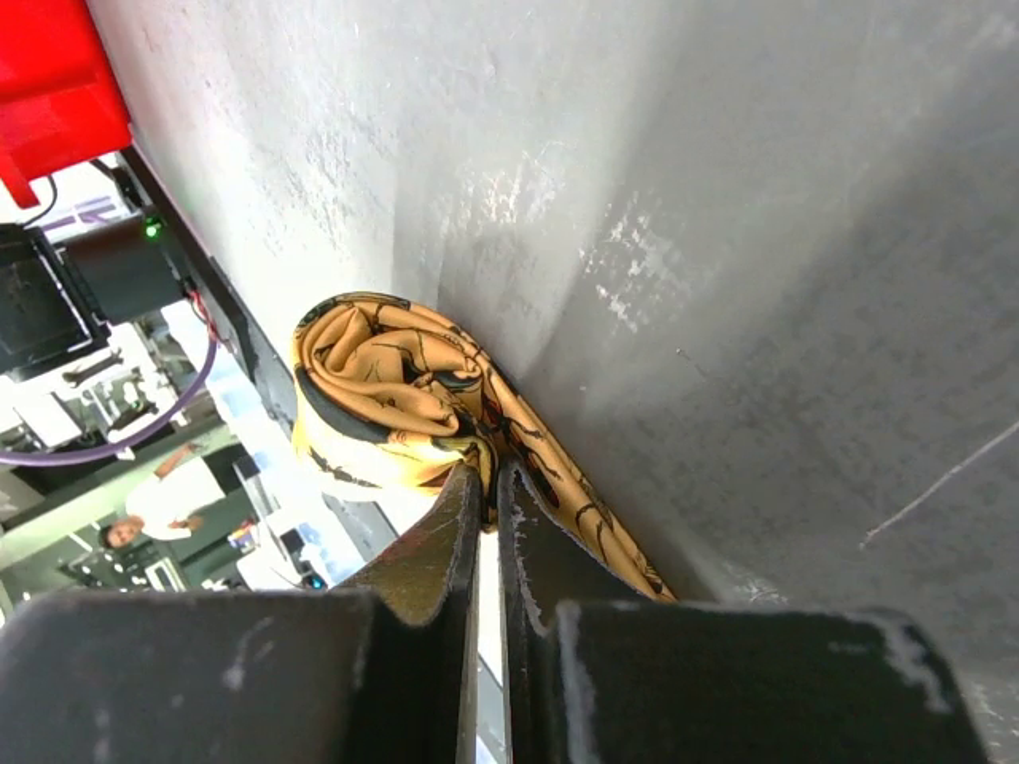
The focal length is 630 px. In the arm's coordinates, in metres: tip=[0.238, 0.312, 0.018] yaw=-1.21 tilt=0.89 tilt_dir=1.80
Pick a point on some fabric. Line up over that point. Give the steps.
Fabric: at (402, 397)
Going straight down, the gripper lands at: (517, 456)
Error right in the picture ~ -0.012 m
Error up in the picture ~ 0.025 m
Picture right, in the arm's axes = (cos(yaw), sin(yaw)) = (cos(-1.21), sin(-1.21)) = (0.353, -0.936)
Picture up, in the arm's axes = (-sin(yaw), cos(yaw)) = (0.936, 0.353)
Move = error right * picture right + error up * picture up = -0.012 * (0.353, -0.936) + 0.025 * (0.936, 0.353) = (0.019, 0.020) m
New position = tip + move = (0.238, 0.312) + (0.019, 0.020) = (0.257, 0.332) m
Distance to move = sqrt(0.019**2 + 0.020**2) = 0.028 m
Lined up already (within 0.02 m)? 0.028 >= 0.02, so no
